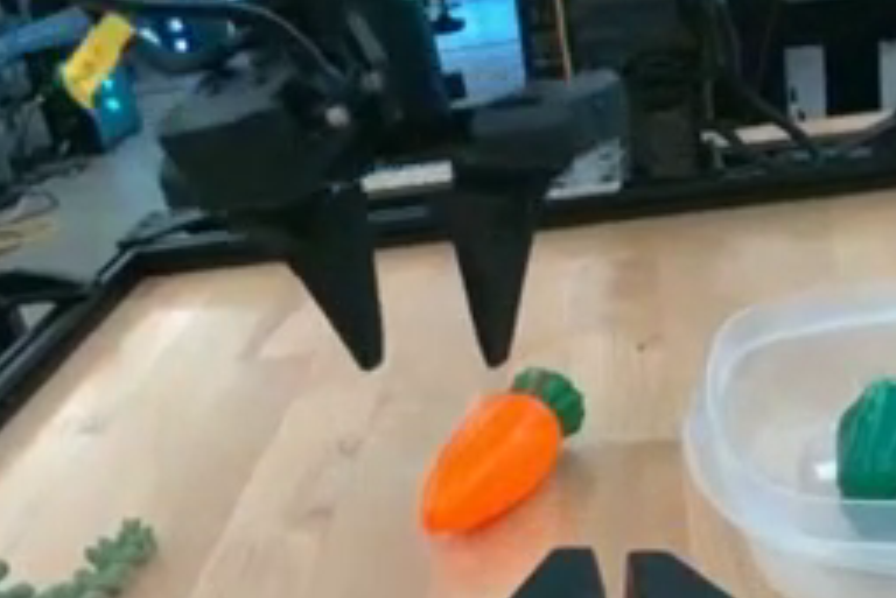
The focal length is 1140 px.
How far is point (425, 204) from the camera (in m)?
0.782
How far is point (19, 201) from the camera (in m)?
4.409
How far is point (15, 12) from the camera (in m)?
4.591
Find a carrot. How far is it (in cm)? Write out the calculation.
Pixel: (502, 449)
Endpoints: (463, 427), (537, 486)
Size in the image = sqrt((537 - 463)**2 + (486 - 427)**2) = 95 px
Physical size ~ 3.7 cm
Depth = focal length * physical size / size in the image = 1140 * 3.7 / 95 = 44.4 cm
